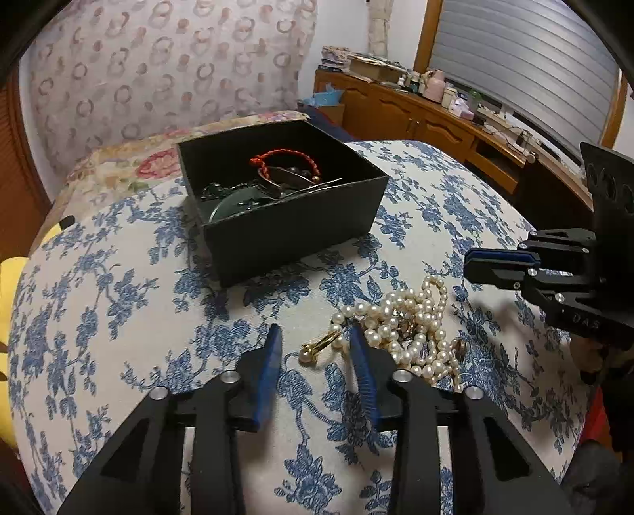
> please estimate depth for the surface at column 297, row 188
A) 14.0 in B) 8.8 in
B
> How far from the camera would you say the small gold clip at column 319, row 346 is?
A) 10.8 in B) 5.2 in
B
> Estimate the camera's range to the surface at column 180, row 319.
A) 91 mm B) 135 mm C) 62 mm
B
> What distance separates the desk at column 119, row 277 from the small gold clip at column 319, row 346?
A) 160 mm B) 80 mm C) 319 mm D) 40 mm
A
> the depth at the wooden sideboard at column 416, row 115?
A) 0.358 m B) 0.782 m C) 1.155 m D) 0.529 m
C
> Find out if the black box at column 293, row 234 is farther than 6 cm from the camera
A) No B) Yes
B
